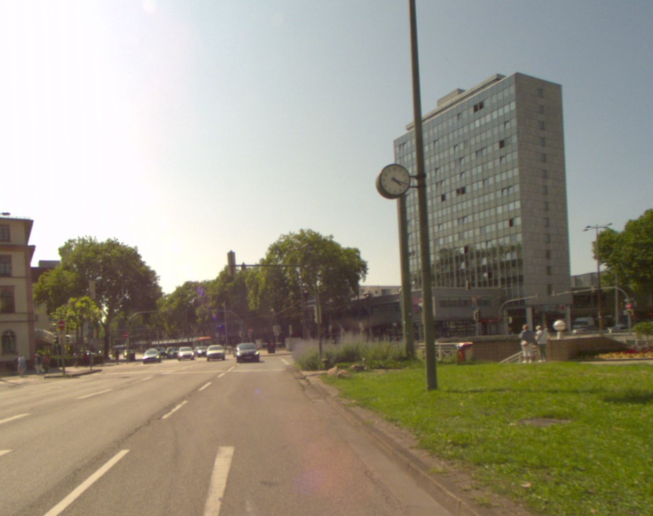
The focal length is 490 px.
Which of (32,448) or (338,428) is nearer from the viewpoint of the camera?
(32,448)

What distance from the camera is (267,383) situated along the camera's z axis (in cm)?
1820

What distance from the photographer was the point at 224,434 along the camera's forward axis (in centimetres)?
807

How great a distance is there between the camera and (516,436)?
6.82 meters

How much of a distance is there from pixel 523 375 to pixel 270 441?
766 cm

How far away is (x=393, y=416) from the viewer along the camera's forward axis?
883cm

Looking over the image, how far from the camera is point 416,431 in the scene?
24.3 ft

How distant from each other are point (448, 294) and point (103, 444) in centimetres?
8091

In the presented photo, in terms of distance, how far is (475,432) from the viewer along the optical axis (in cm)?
723

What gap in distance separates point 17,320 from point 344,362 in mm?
39470

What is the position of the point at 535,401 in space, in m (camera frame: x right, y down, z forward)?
(3.46, 2.49, 8.80)

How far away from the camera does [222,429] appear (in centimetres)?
860

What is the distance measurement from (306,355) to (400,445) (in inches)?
617

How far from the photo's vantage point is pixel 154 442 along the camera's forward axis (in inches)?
294

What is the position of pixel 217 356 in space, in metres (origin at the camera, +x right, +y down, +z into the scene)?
(-9.99, 8.75, 42.49)

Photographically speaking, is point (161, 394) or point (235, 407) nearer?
point (235, 407)

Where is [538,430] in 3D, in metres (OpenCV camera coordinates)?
(2.88, 2.43, 7.13)

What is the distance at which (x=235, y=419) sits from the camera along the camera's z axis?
9.74m

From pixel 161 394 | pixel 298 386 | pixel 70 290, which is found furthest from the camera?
pixel 70 290

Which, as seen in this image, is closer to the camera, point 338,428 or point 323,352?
point 338,428

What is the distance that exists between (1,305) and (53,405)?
4090 centimetres

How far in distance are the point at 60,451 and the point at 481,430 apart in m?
6.46

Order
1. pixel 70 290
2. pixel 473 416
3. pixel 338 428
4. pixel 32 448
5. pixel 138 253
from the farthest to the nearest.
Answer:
pixel 138 253
pixel 70 290
pixel 338 428
pixel 473 416
pixel 32 448
